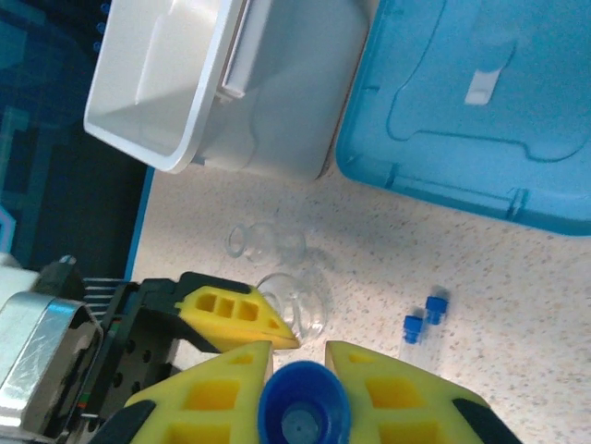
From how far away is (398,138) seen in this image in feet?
1.09

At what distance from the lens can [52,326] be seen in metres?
0.12

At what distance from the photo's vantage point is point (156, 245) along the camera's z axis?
26.26 inches

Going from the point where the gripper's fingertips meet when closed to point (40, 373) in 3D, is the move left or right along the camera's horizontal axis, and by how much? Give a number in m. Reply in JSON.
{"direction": "left", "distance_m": 0.082}

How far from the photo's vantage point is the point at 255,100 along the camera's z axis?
298mm

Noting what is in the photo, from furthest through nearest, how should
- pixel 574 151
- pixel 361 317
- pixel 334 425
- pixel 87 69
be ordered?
1. pixel 87 69
2. pixel 361 317
3. pixel 574 151
4. pixel 334 425

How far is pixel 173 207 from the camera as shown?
2.098 feet

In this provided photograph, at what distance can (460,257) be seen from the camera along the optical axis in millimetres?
282

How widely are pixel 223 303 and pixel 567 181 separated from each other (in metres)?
0.23

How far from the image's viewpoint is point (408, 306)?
306 mm

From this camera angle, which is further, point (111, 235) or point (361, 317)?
point (111, 235)

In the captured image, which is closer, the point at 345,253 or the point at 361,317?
the point at 361,317

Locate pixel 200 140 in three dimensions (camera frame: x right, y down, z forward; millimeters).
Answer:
(-73, -65, 274)

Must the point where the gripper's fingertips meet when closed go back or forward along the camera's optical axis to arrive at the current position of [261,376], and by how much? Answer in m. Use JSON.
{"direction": "back", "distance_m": 0.022}

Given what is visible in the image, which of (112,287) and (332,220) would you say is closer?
(332,220)

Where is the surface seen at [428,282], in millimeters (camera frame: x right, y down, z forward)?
(109, 47, 297)

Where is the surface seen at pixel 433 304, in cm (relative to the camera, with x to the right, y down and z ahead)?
(10.6, 6.1, 28.1)

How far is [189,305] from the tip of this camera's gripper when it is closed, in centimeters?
11.0

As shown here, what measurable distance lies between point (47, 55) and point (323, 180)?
1.893 ft

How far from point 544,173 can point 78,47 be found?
76.0 centimetres

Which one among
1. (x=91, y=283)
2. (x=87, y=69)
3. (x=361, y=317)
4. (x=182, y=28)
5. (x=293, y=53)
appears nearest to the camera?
(x=293, y=53)

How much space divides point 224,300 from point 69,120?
65.3 centimetres

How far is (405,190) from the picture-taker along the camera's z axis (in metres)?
0.32

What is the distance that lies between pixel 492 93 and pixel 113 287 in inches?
30.33

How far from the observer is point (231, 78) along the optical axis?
0.25m

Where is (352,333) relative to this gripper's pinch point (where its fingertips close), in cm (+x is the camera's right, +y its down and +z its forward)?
(5.1, 6.7, 24.9)

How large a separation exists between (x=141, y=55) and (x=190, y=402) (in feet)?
1.78
